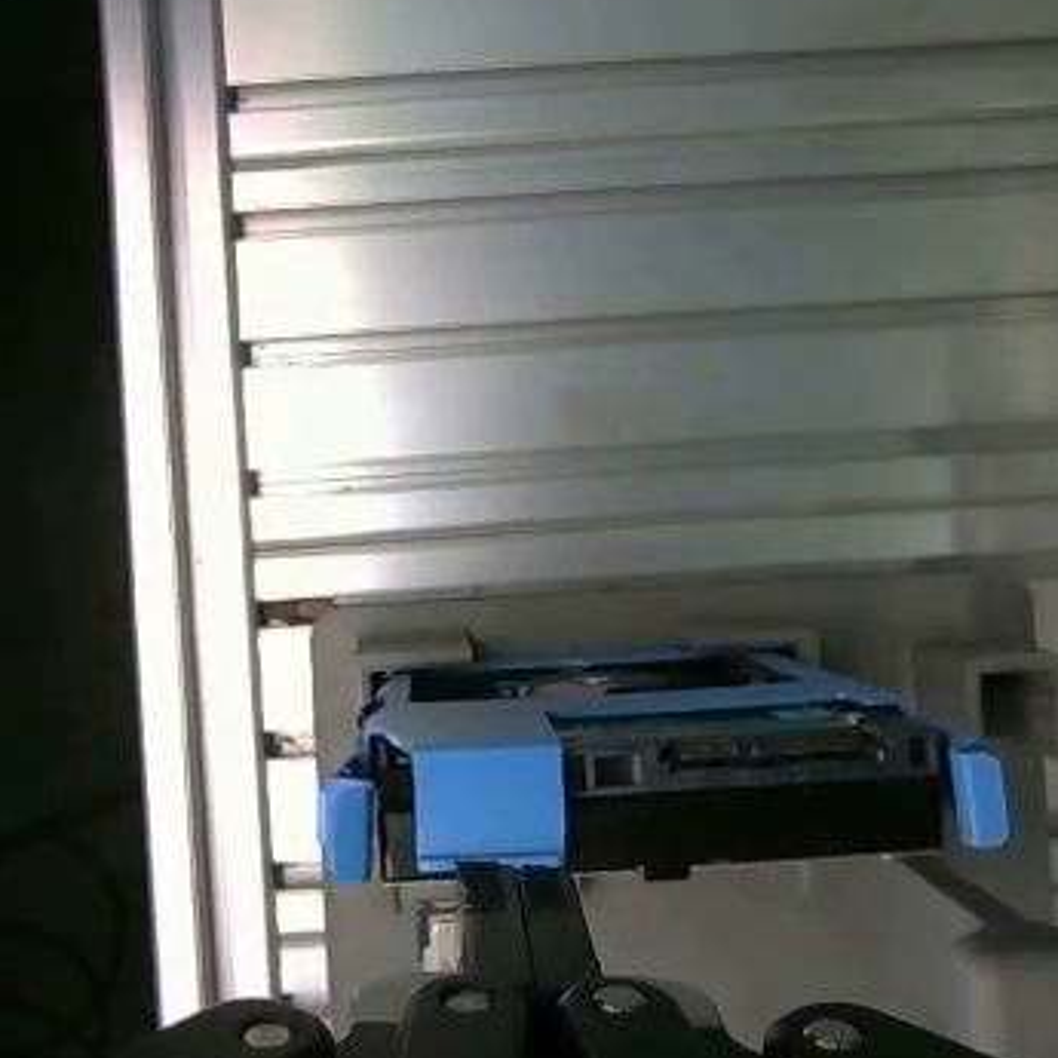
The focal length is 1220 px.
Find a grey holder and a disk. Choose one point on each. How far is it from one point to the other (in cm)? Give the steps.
Grey holder: at (1007, 703), depth ~ 34.2 cm
Disk: at (679, 768), depth ~ 21.4 cm
Gap across the image ~ 12.0 cm
Depth gap = 34.2 - 21.4 = 12.8 cm
Straight-line distance = sqrt(gap across the image**2 + depth gap**2) = sqrt(12.0**2 + 12.8**2) = 17.5 cm
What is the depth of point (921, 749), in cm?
21.5
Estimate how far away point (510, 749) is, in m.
0.211
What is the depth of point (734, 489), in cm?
37.0
